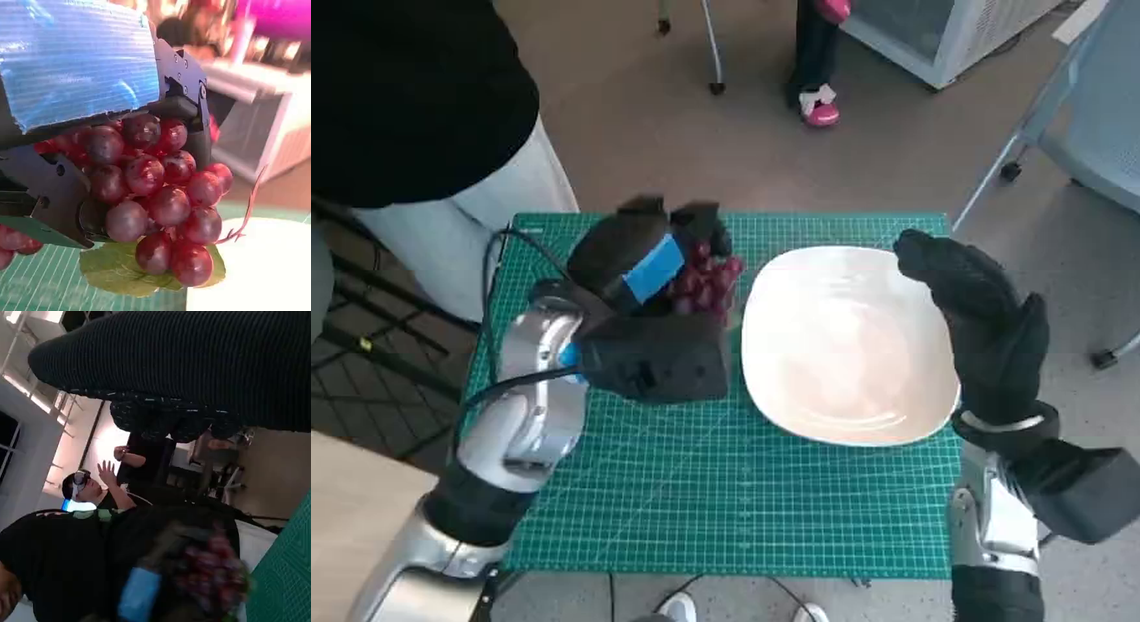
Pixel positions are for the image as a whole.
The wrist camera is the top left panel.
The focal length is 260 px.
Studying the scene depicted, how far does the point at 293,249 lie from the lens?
30.3 centimetres

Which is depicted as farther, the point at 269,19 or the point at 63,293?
the point at 269,19

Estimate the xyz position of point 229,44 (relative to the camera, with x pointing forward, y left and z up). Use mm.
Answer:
(1466, -428, 643)

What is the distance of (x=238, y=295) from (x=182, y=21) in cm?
147.2

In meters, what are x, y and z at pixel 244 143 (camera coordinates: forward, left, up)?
(1.601, -0.566, 0.076)

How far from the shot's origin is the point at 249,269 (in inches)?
11.16

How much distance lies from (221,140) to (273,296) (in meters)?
1.466

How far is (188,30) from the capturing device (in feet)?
4.728

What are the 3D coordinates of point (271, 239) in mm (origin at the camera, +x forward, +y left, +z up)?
(301, -140, -101)

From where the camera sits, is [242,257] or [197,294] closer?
[197,294]

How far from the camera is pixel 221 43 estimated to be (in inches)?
57.80

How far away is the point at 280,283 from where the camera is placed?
0.276 m

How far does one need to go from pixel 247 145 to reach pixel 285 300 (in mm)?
1428

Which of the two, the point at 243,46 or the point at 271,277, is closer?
the point at 271,277

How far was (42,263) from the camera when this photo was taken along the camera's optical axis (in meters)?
0.269

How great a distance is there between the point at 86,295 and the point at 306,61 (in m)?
1.807

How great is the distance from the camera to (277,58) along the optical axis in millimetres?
1564

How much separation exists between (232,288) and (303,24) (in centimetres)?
151.9

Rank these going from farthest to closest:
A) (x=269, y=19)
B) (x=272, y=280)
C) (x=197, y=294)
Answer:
(x=269, y=19), (x=272, y=280), (x=197, y=294)

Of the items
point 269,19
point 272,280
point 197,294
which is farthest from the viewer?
point 269,19

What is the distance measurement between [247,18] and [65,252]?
1393mm

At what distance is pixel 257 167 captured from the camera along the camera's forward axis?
5.264ft

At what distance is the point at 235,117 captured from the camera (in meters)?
1.566
